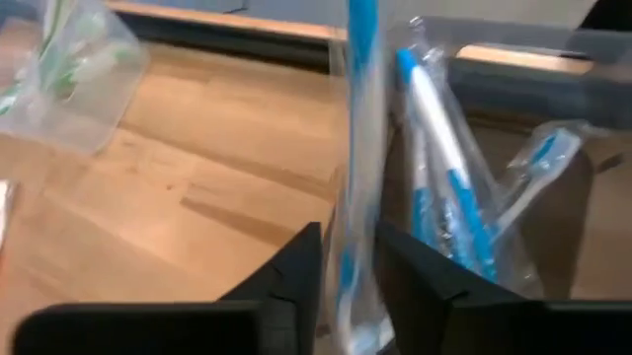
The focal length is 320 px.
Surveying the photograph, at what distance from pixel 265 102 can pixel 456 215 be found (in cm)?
18.0

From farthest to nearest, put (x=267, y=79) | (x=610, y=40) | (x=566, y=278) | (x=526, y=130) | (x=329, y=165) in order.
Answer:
(x=267, y=79), (x=329, y=165), (x=526, y=130), (x=566, y=278), (x=610, y=40)

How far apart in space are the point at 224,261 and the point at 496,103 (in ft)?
0.703

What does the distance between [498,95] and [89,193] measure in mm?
345

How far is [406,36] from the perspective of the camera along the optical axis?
0.155 meters

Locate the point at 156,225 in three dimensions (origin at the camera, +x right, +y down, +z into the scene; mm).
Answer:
(-137, 40, 263)

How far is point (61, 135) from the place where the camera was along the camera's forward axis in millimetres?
321

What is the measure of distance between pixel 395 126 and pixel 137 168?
229 mm

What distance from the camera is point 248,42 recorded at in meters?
0.275

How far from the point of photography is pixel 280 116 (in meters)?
0.259

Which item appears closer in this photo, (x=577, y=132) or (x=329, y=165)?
(x=577, y=132)

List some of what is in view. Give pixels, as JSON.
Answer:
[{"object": "wrapped blue toothbrush", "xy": [360, 118]}]

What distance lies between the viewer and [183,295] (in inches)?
9.36

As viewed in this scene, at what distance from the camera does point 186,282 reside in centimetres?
24.0

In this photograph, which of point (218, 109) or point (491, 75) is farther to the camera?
point (218, 109)

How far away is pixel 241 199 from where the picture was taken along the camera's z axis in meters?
0.247

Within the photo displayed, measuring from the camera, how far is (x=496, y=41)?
15.1 cm

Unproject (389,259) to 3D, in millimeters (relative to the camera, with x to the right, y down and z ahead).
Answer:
(18, 22, 86)
